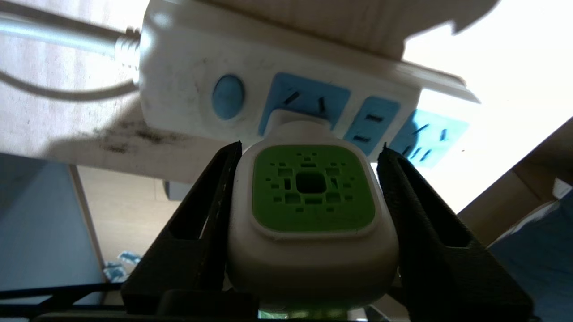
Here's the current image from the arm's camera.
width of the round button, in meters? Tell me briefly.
From the image, the width of the round button is estimated at 0.014 m.

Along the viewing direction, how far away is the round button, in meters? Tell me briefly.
From the viewpoint of this photo, the round button is 0.129 m away.

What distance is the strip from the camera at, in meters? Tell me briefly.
The z-distance from the camera to the strip is 0.127 m.

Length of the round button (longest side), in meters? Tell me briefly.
The overall length of the round button works out to 0.020 m.

